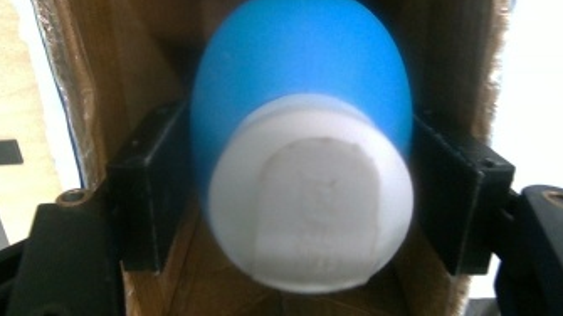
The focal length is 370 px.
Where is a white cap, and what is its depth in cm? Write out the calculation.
Location: (311, 202)
Opposite edges: (239, 129), (379, 269)
Apparent span = sqrt((379 - 239)^2 + (269 - 129)^2) = 198 px
True span ≈ 3.7 cm
Distance = focal length * true span / apparent span = 370 * 3.7 / 198 = 6.9 cm
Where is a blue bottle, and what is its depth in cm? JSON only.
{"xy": [301, 100], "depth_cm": 7.0}
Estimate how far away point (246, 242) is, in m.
0.068
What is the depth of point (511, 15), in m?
0.075
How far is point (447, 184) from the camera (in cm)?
7.6
